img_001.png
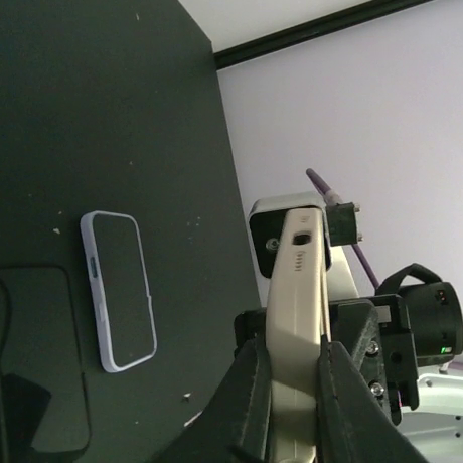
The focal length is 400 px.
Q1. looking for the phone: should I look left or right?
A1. Left

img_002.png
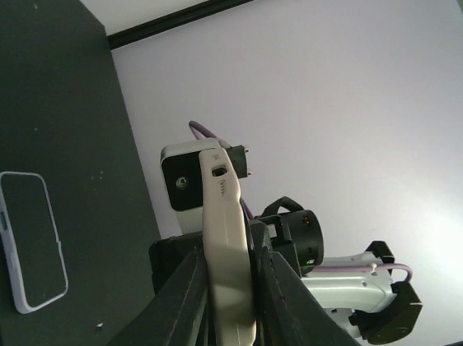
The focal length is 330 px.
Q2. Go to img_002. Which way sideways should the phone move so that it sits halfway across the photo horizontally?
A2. Right

